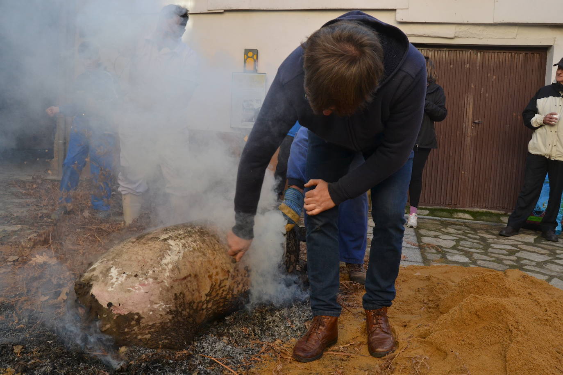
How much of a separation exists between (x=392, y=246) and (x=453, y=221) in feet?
15.5

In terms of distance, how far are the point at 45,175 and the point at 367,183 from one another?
7.31 metres

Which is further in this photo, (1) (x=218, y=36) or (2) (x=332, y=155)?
(1) (x=218, y=36)

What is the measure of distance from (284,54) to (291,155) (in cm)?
394

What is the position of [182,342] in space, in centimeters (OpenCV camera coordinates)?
(-49, 78, 204)

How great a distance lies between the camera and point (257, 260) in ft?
8.48

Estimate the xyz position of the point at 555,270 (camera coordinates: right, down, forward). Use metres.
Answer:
(2.59, 0.78, 3.86)

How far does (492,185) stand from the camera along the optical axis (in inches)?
269

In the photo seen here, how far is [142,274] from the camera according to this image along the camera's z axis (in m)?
1.98

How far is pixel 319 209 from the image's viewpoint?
212cm

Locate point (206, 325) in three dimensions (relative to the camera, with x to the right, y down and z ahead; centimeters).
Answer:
(-42, 78, 230)

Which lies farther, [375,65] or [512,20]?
[512,20]

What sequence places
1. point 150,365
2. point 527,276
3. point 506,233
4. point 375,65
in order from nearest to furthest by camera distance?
1. point 375,65
2. point 150,365
3. point 527,276
4. point 506,233

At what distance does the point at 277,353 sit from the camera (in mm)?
2115

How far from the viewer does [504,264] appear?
405cm

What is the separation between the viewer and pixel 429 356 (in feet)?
6.44

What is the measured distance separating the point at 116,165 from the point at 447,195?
5234mm

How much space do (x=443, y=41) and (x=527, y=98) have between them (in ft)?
5.38

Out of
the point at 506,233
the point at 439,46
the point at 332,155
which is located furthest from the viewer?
the point at 439,46

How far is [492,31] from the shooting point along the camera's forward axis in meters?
6.30

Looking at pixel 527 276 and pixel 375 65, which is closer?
pixel 375 65

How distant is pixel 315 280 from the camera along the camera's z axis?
87.7 inches

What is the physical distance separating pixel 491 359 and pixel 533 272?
7.60 feet
